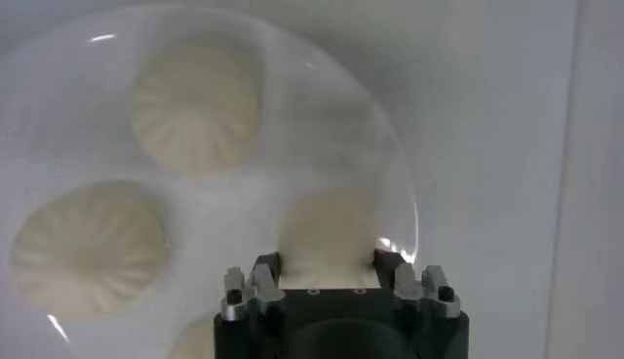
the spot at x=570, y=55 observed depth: 303 mm
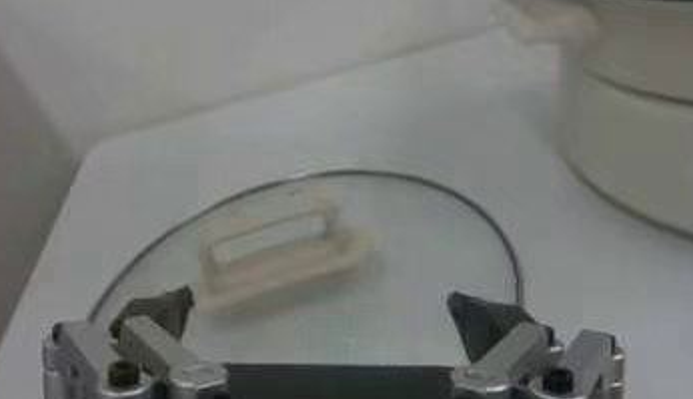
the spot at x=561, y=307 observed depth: 373 mm
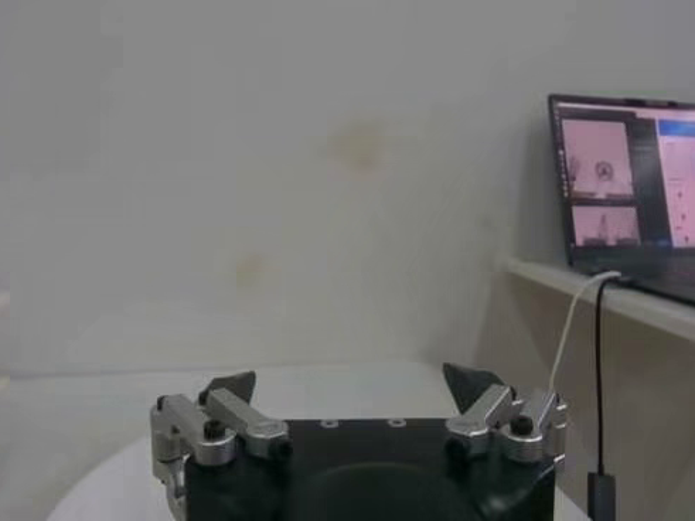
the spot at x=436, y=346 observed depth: 739 mm
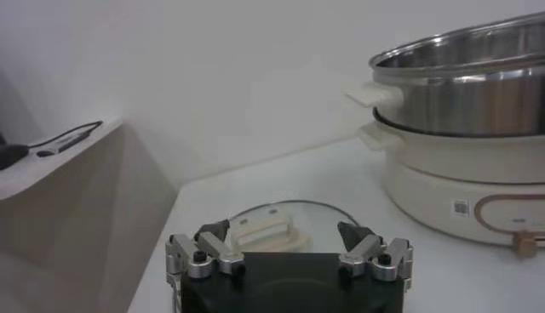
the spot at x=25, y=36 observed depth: 573 mm
